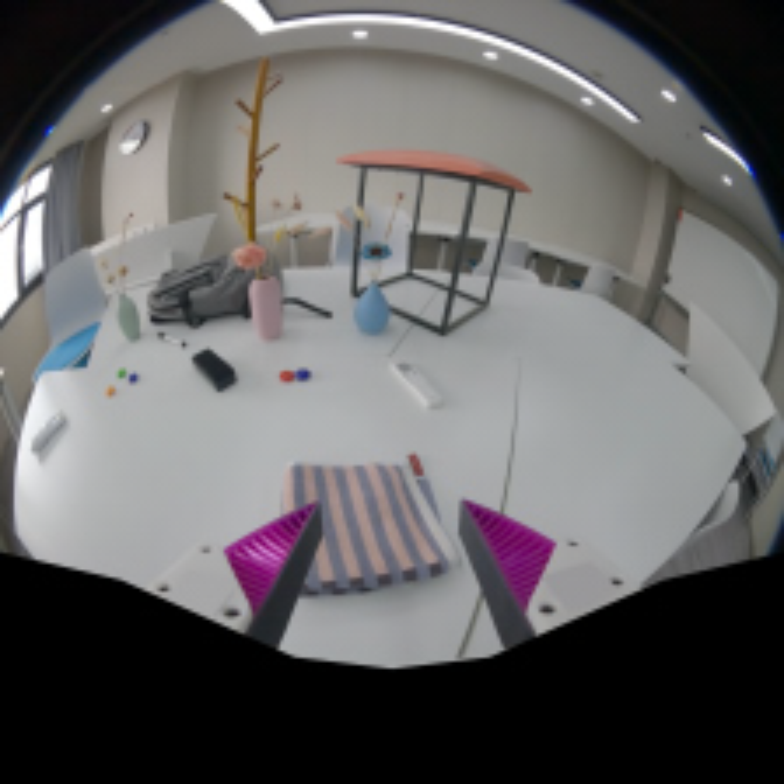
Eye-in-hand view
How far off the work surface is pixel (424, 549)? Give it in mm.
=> about 23 mm
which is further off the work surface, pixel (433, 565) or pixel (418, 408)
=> pixel (433, 565)
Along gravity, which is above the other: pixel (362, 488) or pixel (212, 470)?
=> pixel (362, 488)
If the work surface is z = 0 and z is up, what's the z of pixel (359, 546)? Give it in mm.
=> about 22 mm
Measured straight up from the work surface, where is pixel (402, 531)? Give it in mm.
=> about 17 mm
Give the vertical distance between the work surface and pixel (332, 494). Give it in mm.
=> about 21 mm
